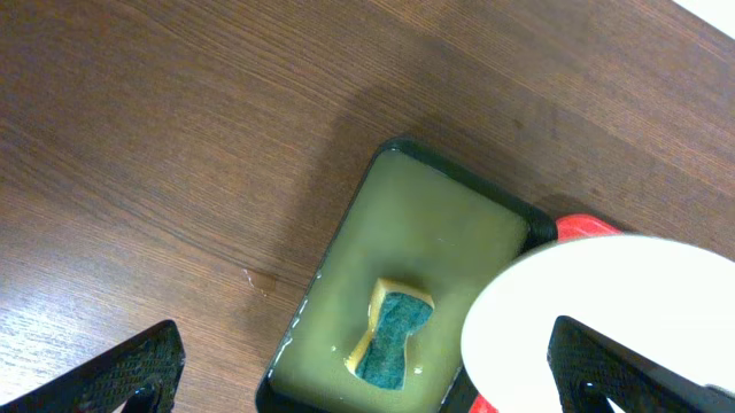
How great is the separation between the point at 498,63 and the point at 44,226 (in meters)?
0.43

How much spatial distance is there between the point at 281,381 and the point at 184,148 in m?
0.23

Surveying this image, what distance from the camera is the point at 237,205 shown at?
1.081ft

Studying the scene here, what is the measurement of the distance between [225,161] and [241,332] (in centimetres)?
15.6

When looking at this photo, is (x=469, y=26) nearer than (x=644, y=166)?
Yes

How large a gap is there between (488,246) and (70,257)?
37.4 centimetres

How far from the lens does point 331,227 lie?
34.4 cm

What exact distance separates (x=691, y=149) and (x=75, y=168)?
59.7 cm

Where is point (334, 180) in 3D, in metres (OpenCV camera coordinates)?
(-0.031, -0.024, 0.340)

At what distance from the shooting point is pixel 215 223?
32.8 cm

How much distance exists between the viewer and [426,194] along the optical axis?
349 mm

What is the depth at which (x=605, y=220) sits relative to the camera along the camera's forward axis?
387mm

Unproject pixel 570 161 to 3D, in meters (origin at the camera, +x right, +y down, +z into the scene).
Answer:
(0.203, -0.047, 0.374)

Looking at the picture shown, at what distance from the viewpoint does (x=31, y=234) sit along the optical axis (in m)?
0.31

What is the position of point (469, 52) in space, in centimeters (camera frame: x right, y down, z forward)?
(9.3, -14.5, 34.7)

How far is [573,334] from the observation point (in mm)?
85

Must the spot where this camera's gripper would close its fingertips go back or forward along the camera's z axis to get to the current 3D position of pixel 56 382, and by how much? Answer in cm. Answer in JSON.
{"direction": "back", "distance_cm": 3.2}

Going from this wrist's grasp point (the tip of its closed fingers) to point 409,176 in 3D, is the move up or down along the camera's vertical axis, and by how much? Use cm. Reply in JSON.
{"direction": "up", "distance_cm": 6.3}

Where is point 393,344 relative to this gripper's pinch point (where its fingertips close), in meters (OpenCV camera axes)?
(0.023, 0.090, 0.241)

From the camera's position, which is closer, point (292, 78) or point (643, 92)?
point (292, 78)

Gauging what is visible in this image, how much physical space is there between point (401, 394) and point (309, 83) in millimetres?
309

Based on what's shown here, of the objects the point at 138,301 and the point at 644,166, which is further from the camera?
the point at 644,166

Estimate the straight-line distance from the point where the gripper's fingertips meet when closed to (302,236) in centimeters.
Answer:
25.3

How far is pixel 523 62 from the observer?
1.169ft

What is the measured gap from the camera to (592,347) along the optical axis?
7.8 cm
